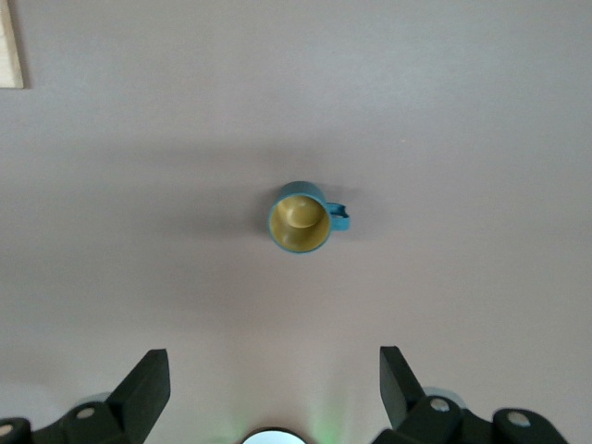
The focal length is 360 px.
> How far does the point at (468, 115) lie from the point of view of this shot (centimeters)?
Approx. 50 centimeters.
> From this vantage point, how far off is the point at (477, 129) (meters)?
Approx. 0.50 meters.
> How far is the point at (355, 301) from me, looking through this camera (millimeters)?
Approx. 594 millimeters.
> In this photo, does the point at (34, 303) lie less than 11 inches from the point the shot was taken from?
No.
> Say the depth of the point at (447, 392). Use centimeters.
Approx. 64 centimeters.
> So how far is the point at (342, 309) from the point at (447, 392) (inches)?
Approx. 10 inches.
